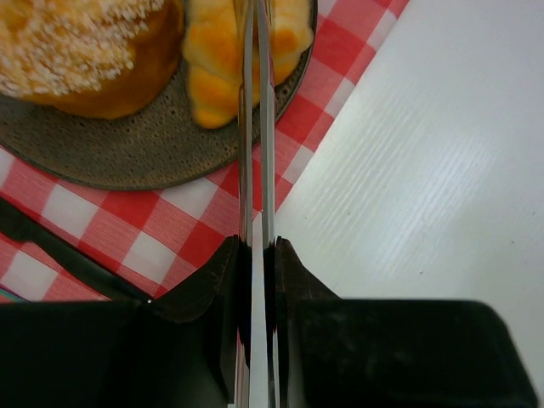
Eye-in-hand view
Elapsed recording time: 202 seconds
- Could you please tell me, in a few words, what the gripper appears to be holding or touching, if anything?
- Possibly a baked pastry at its tips
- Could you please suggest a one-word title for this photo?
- Pastries
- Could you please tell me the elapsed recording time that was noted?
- The elapsed recording time is 202 seconds.
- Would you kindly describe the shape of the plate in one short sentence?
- The plate appears to be round with a curved edge.
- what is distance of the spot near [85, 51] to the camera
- Approx. 6.0 inches.
